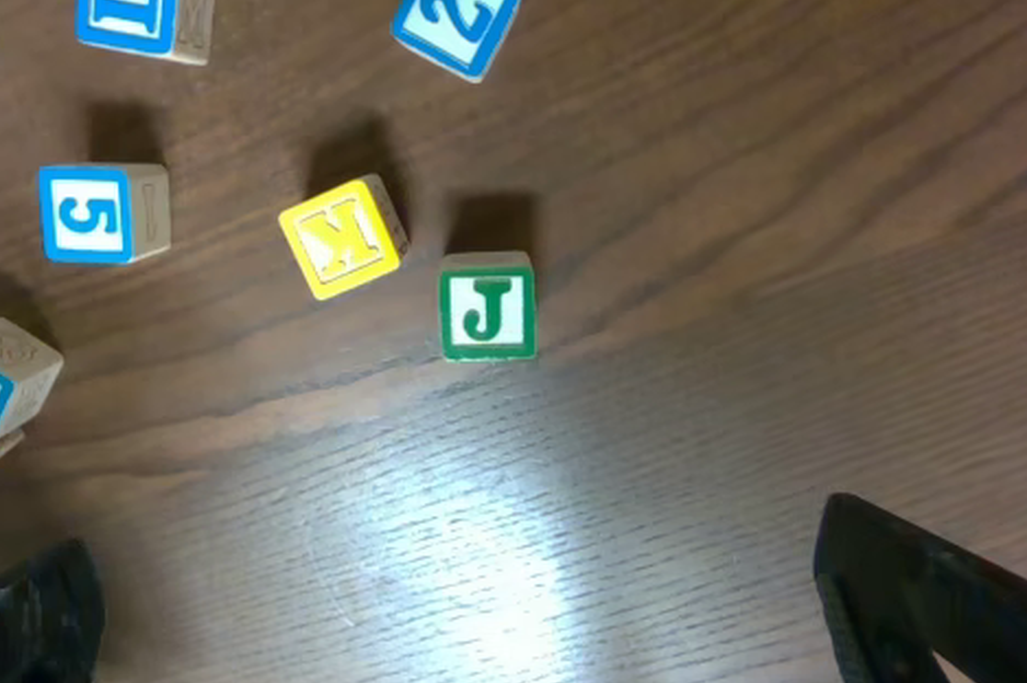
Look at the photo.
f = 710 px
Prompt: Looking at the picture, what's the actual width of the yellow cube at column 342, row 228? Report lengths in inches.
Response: 1.3

